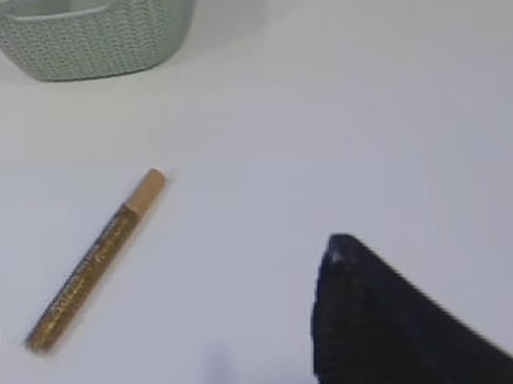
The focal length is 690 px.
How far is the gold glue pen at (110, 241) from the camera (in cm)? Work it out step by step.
True span ≈ 12.7 cm
Edge pixels: (33, 350), (159, 172)
Span in pixels = √((159 - 33)² + (350 - 172)²) = 218 px
Distance from the camera = focal length · true span / span in pixels = 690 · 12.7 / 218 = 40.2 cm
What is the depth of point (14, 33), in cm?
46.8
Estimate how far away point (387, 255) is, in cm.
38.0
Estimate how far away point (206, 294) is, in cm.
38.8
